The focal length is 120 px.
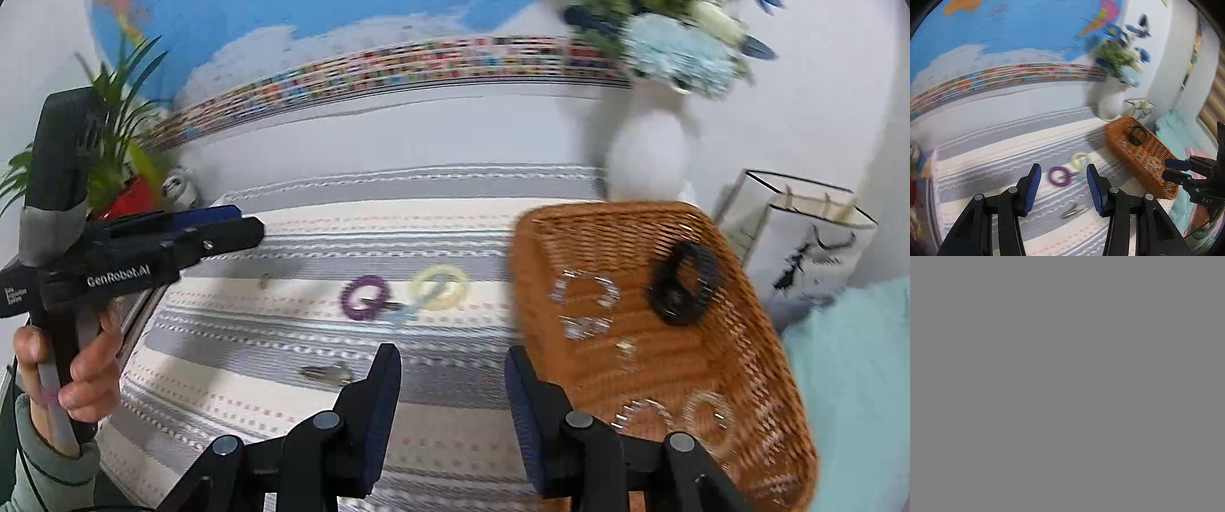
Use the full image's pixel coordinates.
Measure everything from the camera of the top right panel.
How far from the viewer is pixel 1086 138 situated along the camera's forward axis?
36.7cm

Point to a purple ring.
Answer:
(1058,176)

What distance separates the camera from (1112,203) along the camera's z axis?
0.208 ft

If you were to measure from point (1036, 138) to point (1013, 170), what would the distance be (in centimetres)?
11.3

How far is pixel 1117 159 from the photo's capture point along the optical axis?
12.89 inches

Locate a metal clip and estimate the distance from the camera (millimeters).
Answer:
(1073, 211), 211 millimeters

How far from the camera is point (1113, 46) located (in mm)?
299

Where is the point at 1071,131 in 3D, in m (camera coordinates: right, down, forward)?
(0.019, -0.009, 0.377)

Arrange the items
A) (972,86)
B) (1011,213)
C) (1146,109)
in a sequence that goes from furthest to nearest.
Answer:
(1146,109)
(972,86)
(1011,213)

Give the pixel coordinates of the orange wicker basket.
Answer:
(1116,136)

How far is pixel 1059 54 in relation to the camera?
281 millimetres

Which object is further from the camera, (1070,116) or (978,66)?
(1070,116)

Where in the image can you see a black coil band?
[1137, 136]

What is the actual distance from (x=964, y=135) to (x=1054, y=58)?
343mm

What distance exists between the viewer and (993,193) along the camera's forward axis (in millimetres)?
204

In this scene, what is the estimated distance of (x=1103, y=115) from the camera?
0.441 metres

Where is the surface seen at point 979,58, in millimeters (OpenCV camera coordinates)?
(-192, -169, 180)

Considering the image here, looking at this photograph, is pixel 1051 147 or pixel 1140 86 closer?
pixel 1051 147

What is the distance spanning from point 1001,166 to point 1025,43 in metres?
0.298

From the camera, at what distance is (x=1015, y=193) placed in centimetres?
7.0

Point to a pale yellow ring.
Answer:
(1078,159)

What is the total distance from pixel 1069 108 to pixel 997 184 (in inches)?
13.67
